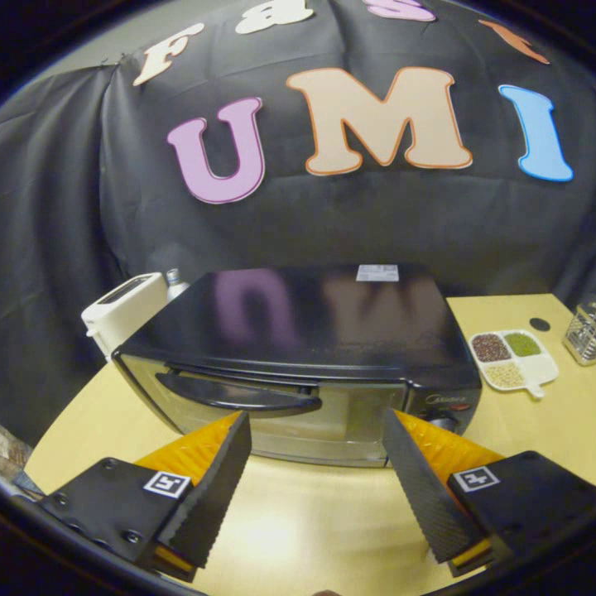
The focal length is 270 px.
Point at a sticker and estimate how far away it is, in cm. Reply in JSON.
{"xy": [377, 272], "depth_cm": 32.3}
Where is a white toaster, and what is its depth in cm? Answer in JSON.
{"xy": [123, 310], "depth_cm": 42.3}
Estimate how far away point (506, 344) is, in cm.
40.2
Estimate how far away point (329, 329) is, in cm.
22.0
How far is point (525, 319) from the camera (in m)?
0.473
